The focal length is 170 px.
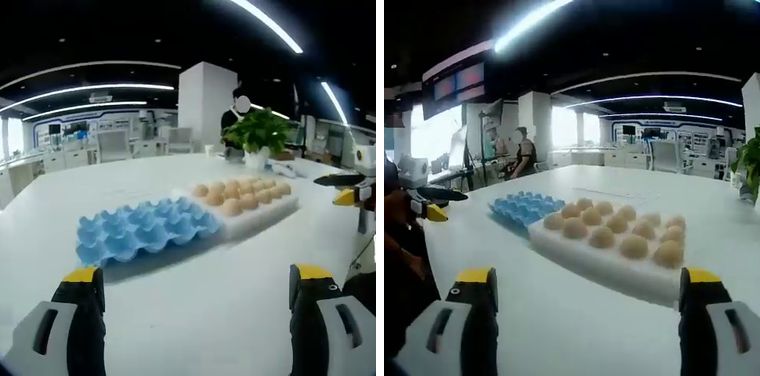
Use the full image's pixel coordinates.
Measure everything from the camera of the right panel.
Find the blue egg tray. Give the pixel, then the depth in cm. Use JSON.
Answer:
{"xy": [522, 207], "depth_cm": 39.8}

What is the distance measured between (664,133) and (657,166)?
16.695ft

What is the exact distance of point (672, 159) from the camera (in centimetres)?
172.7

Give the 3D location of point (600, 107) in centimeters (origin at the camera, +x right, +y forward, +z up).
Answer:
(112.9, 625.6, 338.0)

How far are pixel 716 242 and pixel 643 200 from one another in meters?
0.292

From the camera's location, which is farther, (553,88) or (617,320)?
(553,88)

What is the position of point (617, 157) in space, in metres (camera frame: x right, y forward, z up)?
(0.817, 2.853, 0.549)

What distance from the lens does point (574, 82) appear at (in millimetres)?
3937

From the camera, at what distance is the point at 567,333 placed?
0.405ft

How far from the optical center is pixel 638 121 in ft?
20.933

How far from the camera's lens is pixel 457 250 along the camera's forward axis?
0.269 m

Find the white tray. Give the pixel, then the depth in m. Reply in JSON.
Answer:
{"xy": [593, 262], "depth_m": 0.215}

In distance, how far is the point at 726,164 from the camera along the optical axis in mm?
1714

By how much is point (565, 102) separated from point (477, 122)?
3343 mm

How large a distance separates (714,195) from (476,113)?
5393 mm

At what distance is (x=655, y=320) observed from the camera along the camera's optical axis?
0.122 metres

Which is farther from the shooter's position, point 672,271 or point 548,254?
point 548,254

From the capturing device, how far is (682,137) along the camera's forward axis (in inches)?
212.10

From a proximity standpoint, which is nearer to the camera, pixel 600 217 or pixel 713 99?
pixel 600 217
